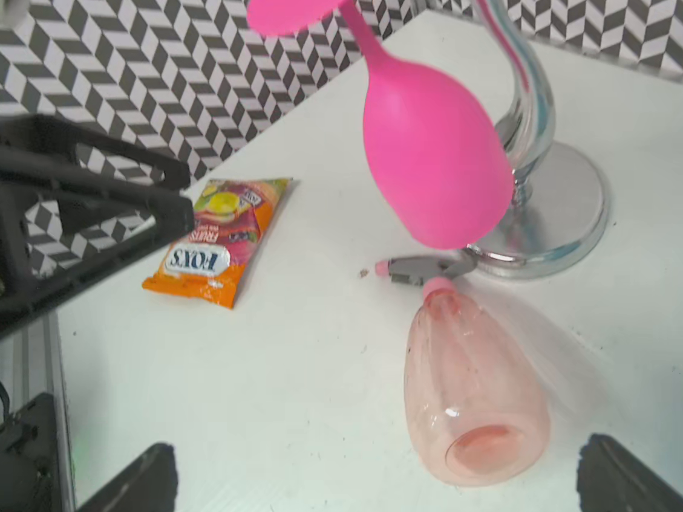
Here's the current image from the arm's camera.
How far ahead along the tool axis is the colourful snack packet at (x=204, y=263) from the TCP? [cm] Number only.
31.5
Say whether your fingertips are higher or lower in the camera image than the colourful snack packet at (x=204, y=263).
lower
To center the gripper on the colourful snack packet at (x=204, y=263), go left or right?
left
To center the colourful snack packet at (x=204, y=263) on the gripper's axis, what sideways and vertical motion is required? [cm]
16.8 left, then 15.2 down
